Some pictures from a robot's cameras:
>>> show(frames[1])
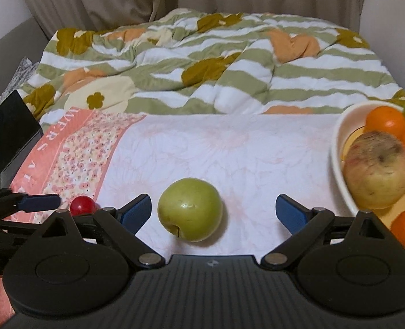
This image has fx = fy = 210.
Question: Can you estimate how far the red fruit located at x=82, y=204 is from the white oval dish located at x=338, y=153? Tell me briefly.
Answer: Best guess: 0.273 m.

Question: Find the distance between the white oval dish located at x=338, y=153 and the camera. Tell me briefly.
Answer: Looks like 0.185 m.

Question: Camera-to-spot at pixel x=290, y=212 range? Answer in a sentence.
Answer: I'd estimate 0.114 m.

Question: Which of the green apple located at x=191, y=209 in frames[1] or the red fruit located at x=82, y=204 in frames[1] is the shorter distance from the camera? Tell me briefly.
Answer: The green apple.

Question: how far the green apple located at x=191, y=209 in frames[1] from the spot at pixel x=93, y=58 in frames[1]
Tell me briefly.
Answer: Straight line: 0.917 m.

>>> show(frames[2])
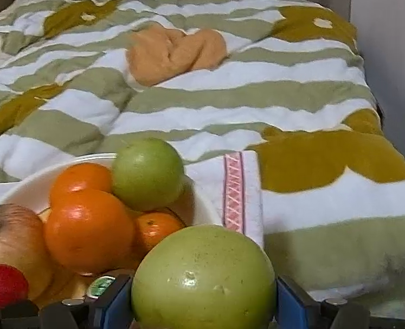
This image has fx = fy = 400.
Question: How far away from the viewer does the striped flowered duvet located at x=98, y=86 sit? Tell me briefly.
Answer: Approximately 0.757 m.

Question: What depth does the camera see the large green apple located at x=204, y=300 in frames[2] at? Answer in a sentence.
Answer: It's about 0.115 m away.

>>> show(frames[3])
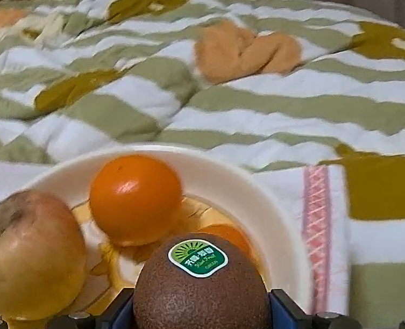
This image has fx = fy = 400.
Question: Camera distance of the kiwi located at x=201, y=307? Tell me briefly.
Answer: Maybe 0.114 m.

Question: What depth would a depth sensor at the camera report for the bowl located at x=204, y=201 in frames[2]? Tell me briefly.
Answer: 0.295 m.

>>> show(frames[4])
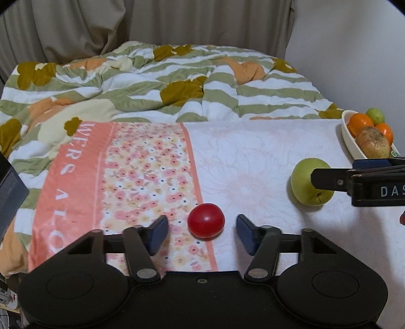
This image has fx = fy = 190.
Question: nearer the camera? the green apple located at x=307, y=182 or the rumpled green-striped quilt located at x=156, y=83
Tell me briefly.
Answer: Should be the green apple.

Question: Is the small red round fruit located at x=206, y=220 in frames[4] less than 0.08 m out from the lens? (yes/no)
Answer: no

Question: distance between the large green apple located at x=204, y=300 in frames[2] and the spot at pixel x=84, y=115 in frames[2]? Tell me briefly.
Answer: About 0.647 m apart.

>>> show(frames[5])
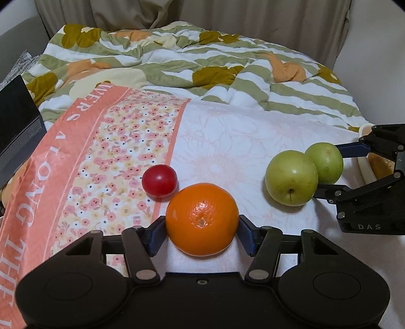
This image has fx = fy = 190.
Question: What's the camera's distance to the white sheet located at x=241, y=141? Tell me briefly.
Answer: 0.229 m, roughly.

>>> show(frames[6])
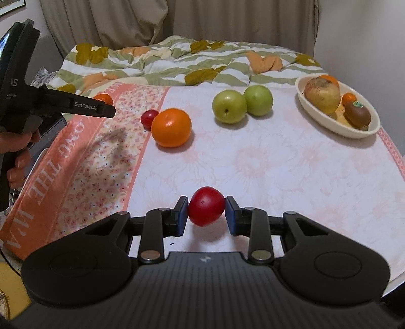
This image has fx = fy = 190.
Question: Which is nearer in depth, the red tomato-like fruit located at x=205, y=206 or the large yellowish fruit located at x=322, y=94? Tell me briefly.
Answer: Closer: the red tomato-like fruit

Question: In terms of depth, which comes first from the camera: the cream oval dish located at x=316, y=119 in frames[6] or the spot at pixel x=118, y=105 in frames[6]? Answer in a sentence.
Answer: The cream oval dish located at x=316, y=119 in frames[6] is the nearer one.

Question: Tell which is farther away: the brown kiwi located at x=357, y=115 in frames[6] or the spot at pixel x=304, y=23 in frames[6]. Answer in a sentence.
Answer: That's the spot at pixel x=304, y=23 in frames[6].

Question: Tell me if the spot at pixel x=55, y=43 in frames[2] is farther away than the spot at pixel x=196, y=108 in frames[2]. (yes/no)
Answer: yes

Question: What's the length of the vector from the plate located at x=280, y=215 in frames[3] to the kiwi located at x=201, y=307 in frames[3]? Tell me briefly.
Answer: About 0.122 m.

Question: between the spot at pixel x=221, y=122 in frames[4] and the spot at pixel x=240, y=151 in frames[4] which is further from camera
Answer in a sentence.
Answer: The spot at pixel x=221, y=122 in frames[4] is the farther one.

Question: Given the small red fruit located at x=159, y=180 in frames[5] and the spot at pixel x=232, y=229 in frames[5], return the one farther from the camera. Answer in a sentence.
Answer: The small red fruit located at x=159, y=180 in frames[5] is more distant.

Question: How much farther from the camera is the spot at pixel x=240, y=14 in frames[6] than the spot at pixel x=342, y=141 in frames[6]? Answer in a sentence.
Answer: Depth difference is 0.827 m.

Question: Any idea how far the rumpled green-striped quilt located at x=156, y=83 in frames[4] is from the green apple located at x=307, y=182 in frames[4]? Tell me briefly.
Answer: 0.644 m or so.

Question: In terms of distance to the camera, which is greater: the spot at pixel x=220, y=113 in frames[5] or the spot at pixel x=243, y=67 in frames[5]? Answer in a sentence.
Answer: The farther one is the spot at pixel x=243, y=67 in frames[5].

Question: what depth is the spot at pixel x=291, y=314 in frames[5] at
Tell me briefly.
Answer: Somewhere near 0.037 m.

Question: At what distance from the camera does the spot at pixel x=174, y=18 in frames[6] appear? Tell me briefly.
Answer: Depth: 1.116 m.

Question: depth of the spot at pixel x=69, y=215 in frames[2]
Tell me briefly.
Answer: About 0.247 m from the camera.

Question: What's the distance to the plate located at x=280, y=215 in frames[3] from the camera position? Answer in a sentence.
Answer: The camera is 0.227 m from the plate located at x=280, y=215 in frames[3].

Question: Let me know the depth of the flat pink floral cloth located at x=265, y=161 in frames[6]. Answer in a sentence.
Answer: Its depth is about 0.248 m.

